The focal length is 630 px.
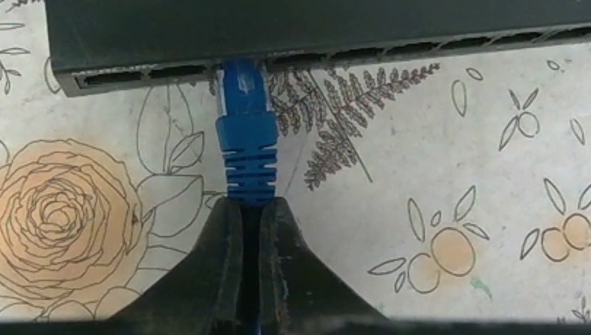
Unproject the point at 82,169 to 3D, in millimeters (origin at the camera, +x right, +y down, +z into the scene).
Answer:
(-51, 0, 148)

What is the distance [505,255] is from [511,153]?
27 mm

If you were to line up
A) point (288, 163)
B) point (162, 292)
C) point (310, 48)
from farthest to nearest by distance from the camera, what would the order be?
point (288, 163) → point (310, 48) → point (162, 292)

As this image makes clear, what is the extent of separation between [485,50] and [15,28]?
12.2 centimetres

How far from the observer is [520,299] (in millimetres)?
168

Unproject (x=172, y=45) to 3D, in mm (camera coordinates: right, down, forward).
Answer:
(-26, -26, 131)

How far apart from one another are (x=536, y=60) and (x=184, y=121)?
0.099 meters

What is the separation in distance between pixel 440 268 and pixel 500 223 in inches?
0.82

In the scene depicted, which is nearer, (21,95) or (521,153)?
(21,95)

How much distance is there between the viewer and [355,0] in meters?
0.139

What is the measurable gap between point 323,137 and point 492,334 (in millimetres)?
128

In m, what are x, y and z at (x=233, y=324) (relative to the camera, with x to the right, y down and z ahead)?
(-0.008, 0.019, 0.078)

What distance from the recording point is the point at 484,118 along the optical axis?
0.173 m

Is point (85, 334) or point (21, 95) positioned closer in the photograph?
point (85, 334)

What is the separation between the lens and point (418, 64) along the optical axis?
17.0 centimetres

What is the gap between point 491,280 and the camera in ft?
0.548

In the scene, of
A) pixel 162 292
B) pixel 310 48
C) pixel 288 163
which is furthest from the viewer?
pixel 288 163

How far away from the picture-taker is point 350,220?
0.528ft

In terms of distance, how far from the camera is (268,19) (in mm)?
135

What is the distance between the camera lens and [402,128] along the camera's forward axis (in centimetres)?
16.7

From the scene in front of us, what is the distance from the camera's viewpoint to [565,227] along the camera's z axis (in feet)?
0.570

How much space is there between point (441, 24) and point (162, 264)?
8.5 centimetres
